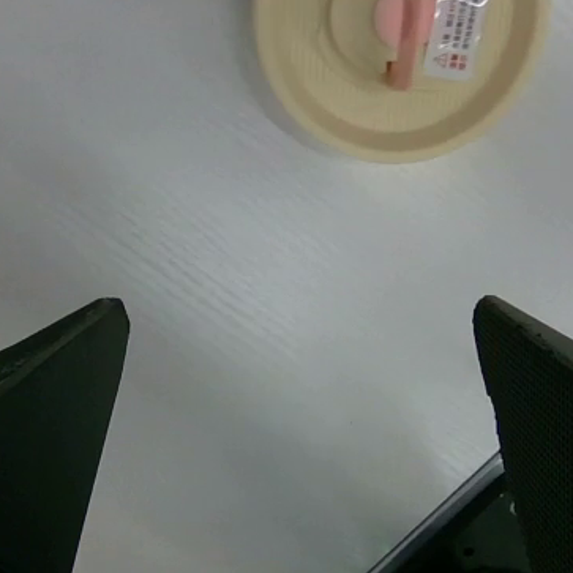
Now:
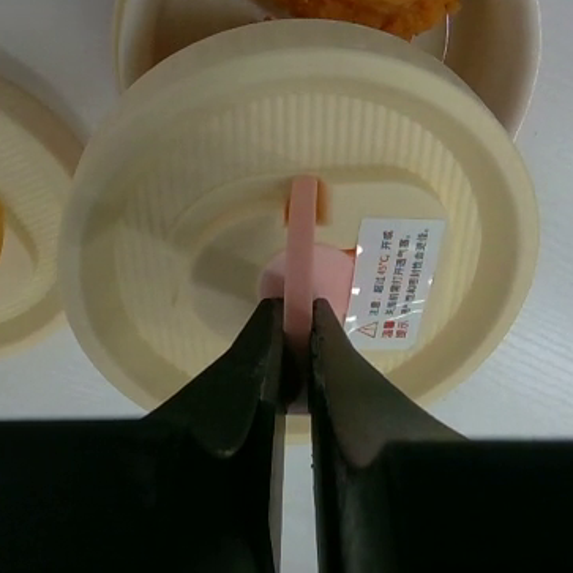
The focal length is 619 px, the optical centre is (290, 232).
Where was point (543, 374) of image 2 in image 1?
out of view
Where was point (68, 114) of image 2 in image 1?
out of view
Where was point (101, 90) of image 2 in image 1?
out of view
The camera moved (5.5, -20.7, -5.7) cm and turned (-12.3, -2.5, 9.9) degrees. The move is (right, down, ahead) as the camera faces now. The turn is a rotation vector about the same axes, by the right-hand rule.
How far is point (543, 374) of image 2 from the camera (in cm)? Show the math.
In image 1: out of view, so can't triangulate
Estimated depth ≈ 30.4 cm
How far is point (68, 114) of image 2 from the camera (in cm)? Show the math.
In image 1: out of view, so can't triangulate
Estimated depth ≈ 21.2 cm
